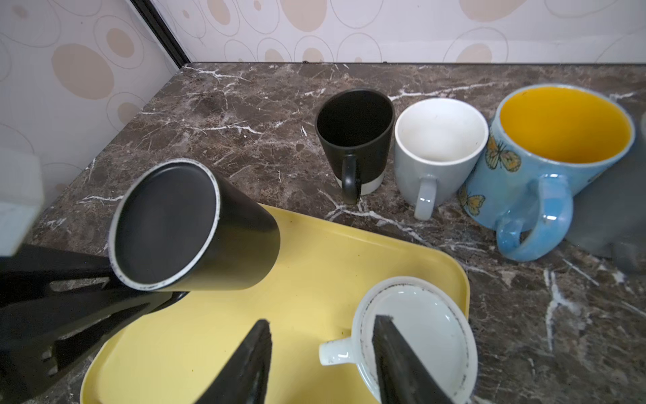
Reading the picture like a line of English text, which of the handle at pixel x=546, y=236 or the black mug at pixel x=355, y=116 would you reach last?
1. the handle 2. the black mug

1. the handle

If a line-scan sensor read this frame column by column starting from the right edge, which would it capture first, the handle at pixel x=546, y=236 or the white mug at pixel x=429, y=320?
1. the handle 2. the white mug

1. the handle

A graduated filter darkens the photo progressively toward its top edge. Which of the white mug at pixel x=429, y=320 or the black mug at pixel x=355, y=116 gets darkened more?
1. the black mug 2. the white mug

1. the black mug

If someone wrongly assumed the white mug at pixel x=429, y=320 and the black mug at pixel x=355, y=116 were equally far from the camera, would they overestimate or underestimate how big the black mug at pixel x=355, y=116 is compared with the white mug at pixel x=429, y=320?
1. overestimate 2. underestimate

2. underestimate

